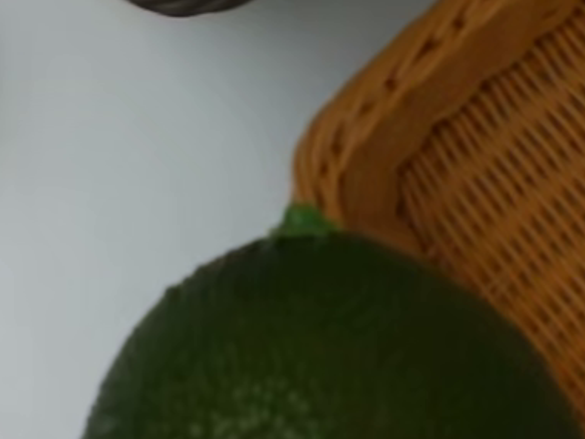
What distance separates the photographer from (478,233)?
309 millimetres

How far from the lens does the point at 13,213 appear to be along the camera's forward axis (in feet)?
1.040

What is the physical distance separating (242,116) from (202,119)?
0.014m

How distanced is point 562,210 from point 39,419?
19.0cm

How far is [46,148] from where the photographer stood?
0.318 meters

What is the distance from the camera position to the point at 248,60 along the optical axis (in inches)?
12.77

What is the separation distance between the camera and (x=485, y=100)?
1.013 feet

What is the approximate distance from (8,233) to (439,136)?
5.78 inches

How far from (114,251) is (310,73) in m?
0.091

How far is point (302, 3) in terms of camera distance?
1.067ft

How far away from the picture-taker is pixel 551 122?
31.1 centimetres

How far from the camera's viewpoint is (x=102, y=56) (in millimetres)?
319

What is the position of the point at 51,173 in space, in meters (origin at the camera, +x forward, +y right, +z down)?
(0.318, -0.081, -0.015)

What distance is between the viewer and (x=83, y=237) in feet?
1.049

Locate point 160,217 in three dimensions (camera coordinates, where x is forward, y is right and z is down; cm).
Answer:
(32.2, -4.5, 0.0)

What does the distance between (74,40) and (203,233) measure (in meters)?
0.077

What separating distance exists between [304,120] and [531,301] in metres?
0.099

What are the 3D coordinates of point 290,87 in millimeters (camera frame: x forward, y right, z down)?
(326, -1, -46)
